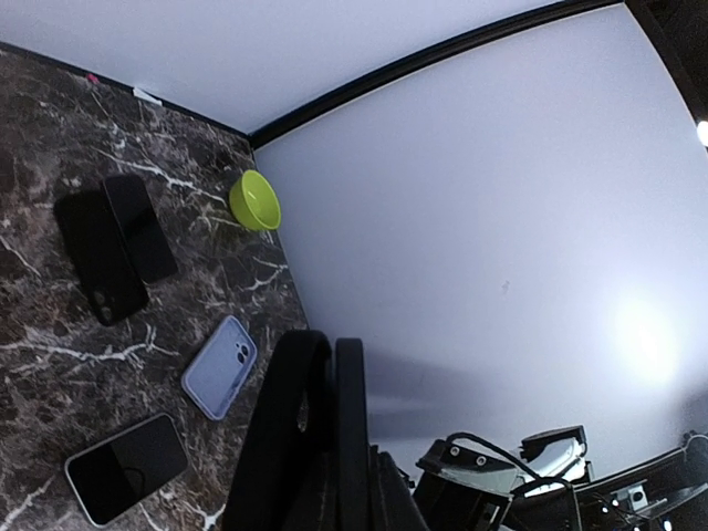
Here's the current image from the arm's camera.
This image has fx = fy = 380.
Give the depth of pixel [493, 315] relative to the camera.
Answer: 70.3 centimetres
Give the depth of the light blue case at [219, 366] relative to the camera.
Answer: 47.8 centimetres
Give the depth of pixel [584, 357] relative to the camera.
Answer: 63.8 centimetres
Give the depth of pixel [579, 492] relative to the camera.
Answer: 62.3 centimetres
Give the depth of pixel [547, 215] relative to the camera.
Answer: 66.0 centimetres
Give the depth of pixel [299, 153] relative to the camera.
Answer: 83.8 centimetres
